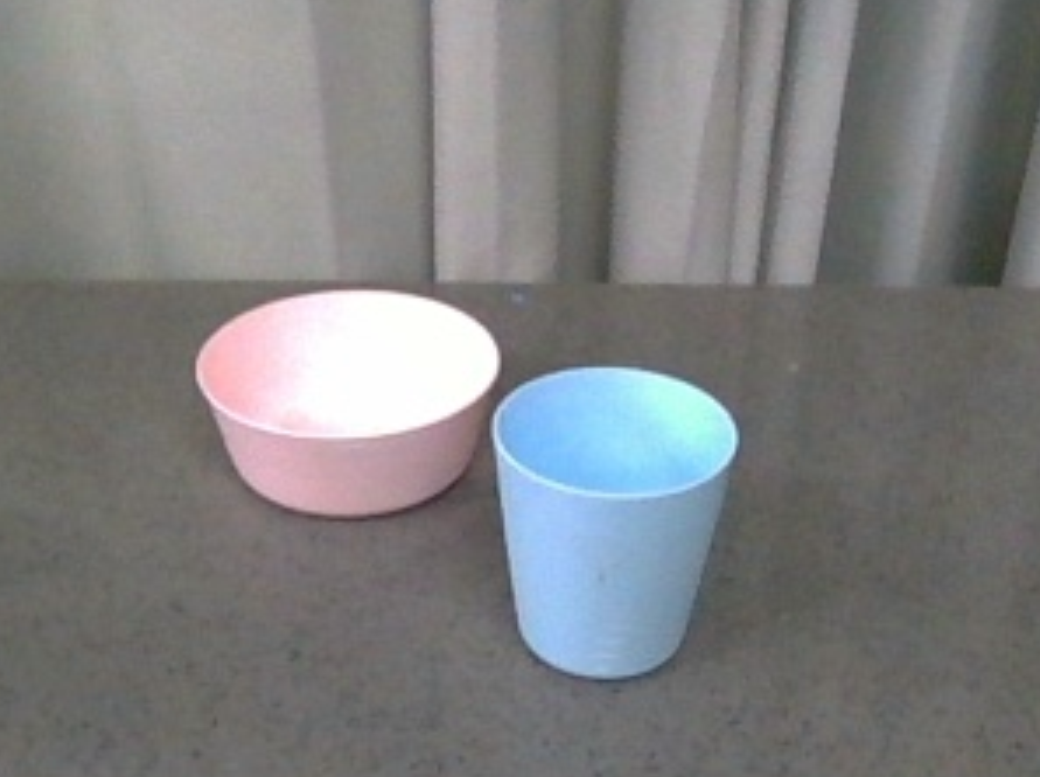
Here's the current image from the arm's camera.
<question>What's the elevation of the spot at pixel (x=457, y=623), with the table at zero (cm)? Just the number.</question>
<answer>0.0</answer>
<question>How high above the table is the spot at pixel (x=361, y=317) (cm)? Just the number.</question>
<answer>4.1</answer>
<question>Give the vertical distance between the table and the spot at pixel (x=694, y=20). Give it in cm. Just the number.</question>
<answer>14.6</answer>
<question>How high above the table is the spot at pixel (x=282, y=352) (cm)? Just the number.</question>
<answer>3.1</answer>
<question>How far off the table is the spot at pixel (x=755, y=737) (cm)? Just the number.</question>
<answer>0.0</answer>
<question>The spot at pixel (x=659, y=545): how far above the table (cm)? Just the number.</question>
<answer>5.9</answer>
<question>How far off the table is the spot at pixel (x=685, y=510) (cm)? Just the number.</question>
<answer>7.1</answer>
